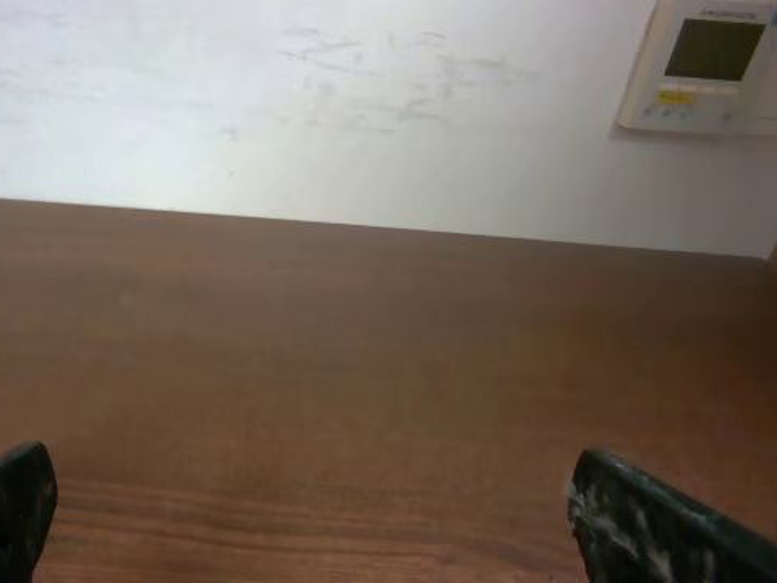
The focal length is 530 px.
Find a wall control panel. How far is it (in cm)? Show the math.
Pixel: (719, 65)
Edge pixels: (636, 61), (774, 69)
Apparent size = sqrt((774 - 636)^2 + (69 - 61)^2) = 138 px
True size ≈ 14.0 cm
Distance = focal length * true size / apparent size = 530 * 14.0 / 138 = 53.8 cm
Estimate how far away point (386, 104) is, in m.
0.565
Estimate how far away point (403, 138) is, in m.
0.582
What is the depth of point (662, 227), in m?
0.629
